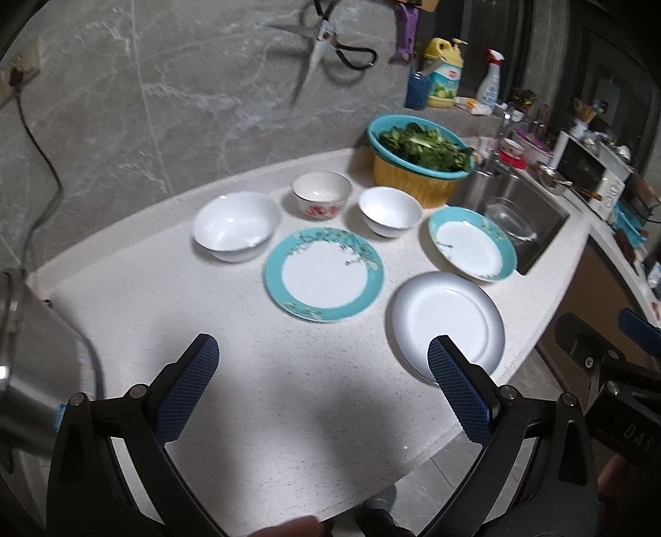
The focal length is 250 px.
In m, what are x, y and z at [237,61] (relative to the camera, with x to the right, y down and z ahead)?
(-0.157, -0.362, 0.319)

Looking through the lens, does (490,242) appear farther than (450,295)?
Yes

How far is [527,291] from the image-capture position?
0.479 meters

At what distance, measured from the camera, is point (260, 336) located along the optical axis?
1.322 ft

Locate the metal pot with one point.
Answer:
[29, 351]

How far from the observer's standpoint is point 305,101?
0.447 metres

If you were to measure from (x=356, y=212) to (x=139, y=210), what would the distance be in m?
0.505

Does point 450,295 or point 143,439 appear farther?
point 450,295

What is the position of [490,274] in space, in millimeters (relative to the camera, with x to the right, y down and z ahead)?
(387, 20, 510)

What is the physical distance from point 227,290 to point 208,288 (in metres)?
0.040

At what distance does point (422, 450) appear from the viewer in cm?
28.3

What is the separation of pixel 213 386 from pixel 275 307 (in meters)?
0.176

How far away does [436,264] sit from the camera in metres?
0.524

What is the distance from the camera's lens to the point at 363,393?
34.7cm

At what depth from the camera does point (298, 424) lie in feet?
1.028

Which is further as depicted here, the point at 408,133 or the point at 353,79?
the point at 408,133

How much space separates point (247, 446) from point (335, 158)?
0.629 metres

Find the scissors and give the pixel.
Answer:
(318,41)

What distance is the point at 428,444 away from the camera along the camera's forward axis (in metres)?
0.288
